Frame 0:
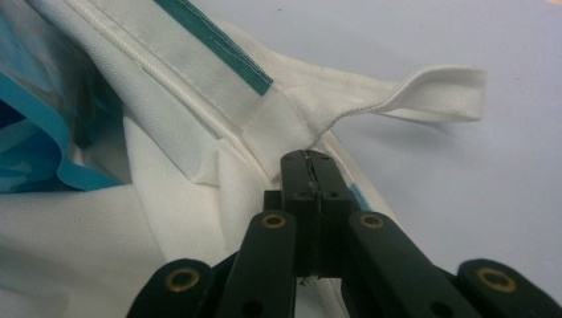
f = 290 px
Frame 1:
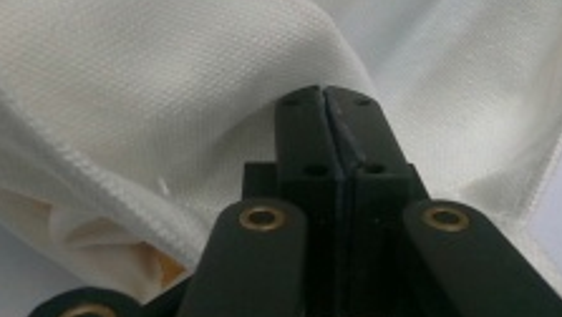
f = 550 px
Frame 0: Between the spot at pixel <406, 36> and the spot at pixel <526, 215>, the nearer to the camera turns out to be the spot at pixel <526, 215>.
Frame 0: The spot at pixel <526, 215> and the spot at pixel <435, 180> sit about 4.6 cm from each other.
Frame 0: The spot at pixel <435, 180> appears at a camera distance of 15.5 cm.
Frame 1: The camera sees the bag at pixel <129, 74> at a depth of 9.6 cm.
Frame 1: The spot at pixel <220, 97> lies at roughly 10.1 cm from the camera.
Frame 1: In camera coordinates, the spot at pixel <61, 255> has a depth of 11.3 cm.
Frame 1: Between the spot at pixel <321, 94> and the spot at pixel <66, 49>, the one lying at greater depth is the spot at pixel <321, 94>.
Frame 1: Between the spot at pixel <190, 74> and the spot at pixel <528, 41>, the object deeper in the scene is the spot at pixel <528, 41>.
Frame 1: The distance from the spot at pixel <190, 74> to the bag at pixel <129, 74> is 1.0 cm.
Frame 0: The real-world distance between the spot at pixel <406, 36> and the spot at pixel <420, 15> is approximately 2.9 cm.
